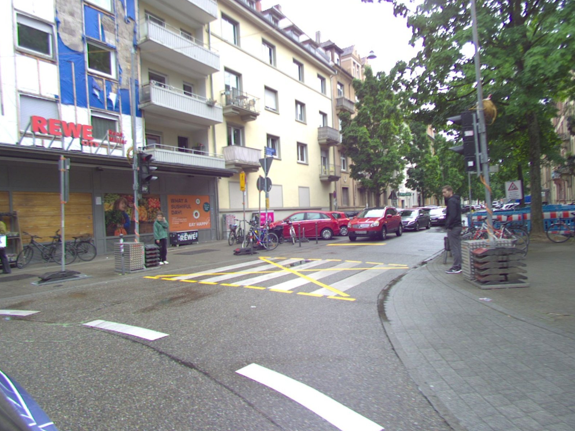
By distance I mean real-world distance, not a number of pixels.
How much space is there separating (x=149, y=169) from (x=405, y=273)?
754cm

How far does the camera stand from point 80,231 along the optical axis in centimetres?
1422

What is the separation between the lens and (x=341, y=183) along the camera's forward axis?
3480cm

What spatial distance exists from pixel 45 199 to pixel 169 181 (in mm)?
5523

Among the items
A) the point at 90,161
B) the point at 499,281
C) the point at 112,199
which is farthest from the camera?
the point at 112,199

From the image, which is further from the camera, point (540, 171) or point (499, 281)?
point (540, 171)

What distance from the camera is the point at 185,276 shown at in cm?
944

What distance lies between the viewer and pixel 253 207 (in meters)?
23.2

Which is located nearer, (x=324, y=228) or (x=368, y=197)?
(x=324, y=228)

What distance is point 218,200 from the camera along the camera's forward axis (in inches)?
806

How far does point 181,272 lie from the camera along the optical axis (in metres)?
10.3

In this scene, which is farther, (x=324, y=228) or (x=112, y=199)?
(x=324, y=228)

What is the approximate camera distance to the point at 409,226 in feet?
72.5

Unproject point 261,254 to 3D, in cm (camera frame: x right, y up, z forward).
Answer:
(-100, -145, 1405)

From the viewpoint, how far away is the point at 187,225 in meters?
18.5

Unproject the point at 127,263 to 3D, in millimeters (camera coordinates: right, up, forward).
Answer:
(-4232, -1233, 9813)

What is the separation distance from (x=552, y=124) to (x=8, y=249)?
19195 mm

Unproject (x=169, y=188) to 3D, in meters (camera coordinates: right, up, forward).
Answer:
(-5.67, 1.28, 17.76)

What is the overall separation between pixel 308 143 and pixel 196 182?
12.9m

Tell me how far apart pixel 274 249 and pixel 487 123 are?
365 inches

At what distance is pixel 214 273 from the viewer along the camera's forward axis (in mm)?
9551

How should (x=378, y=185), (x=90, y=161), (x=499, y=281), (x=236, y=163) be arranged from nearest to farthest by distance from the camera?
(x=499, y=281) < (x=90, y=161) < (x=236, y=163) < (x=378, y=185)

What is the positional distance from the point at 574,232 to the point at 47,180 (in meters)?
18.1
